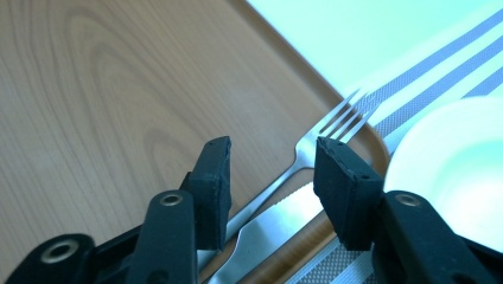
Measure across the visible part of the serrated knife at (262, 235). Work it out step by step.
Physical size ≈ 2.0 cm
Opposite edges: (251, 222), (274, 250)
Size in the image = √((274 - 251)² + (250 - 222)²) = 36 px
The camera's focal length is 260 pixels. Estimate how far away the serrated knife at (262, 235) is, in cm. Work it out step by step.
Distance from the camera = focal length · physical size / size in the image = 260 · 2.0 / 36 = 14.4 cm
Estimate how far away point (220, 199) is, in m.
0.076
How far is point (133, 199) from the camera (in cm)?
15.0
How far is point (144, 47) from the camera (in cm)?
19.9
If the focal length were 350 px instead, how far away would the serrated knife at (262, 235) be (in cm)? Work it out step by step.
Distance from the camera = focal length · physical size / size in the image = 350 · 2.0 / 36 = 19.4 cm
